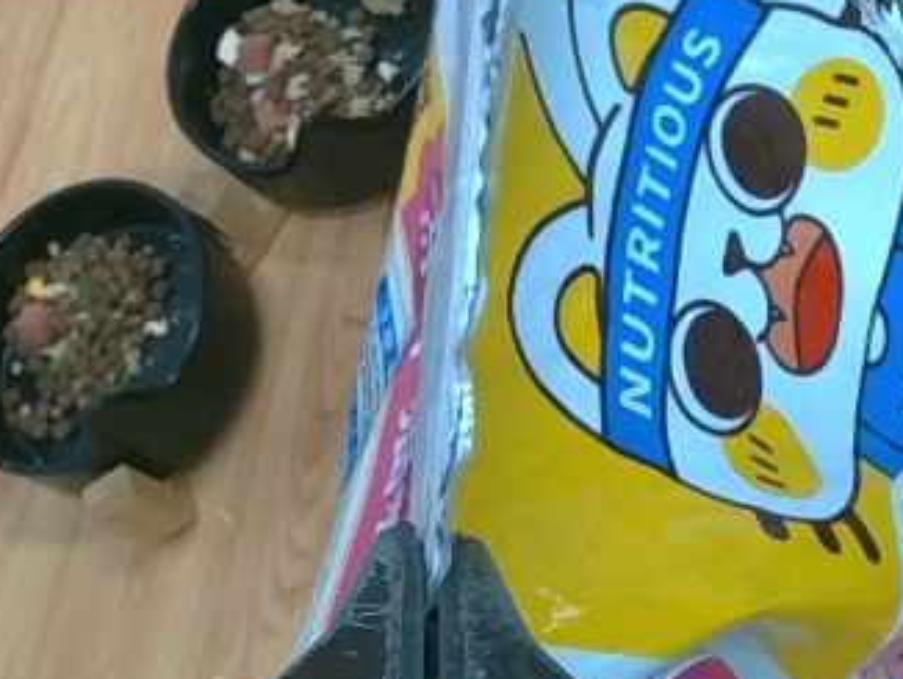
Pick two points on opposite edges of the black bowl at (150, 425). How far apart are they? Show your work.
Physical size ≈ 13.0 cm
Edges: (53, 486), (152, 189)
Size in pixels = sqrt((152 - 53)^2 + (486 - 189)^2) = 313 px
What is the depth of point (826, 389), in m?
0.23
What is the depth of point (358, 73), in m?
0.49
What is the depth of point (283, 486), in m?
0.48
